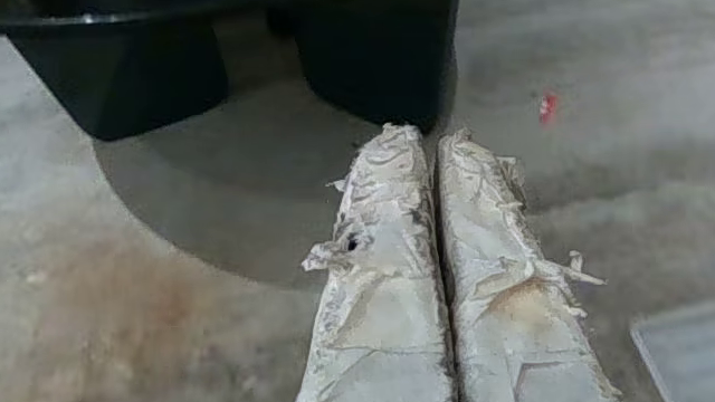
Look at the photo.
<question>Depth-wise, which is further back, point (x=623, y=18) or point (x=440, y=49)?</question>
<answer>Point (x=623, y=18).</answer>
<question>How far is point (x=87, y=273) from point (x=153, y=46)? Answer in centimetres.</question>
<answer>34 centimetres.</answer>
<question>Please determine how far apart point (x=440, y=49) and point (x=151, y=120) are. Answer in centimetres.</question>
<answer>50 centimetres.</answer>
<question>how far is point (x=17, y=261) from point (x=475, y=108) in real life
Answer in centimetres.</question>
<answer>71 centimetres.</answer>
<question>Give me the depth of point (x=151, y=120). Answer in centimetres.</question>
<answer>117 centimetres.</answer>
<question>What is the distance between the camera and point (x=87, y=273)? Answer in centimetres.</question>
<answer>99 centimetres.</answer>
